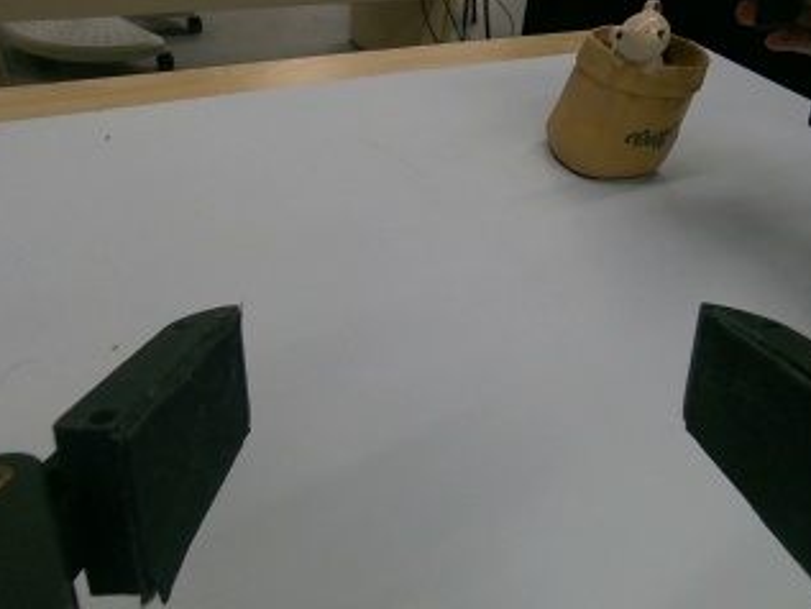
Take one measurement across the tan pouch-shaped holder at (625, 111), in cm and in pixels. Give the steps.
Real size ≈ 7.6 cm
Edges: (574, 65), (681, 119)
Size in the image = √((681 − 574)² + (119 − 65)²) = 120 px
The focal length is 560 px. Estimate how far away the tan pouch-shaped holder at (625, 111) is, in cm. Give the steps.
Depth = focal length × real size ÷ size in the image = 560 × 7.6 ÷ 120 = 35.5 cm
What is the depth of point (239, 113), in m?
0.380
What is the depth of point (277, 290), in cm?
26.4
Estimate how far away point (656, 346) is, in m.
0.266
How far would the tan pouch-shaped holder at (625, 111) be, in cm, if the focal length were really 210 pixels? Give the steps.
Depth = focal length × real size ÷ size in the image = 210 × 7.6 ÷ 120 = 13.3 cm
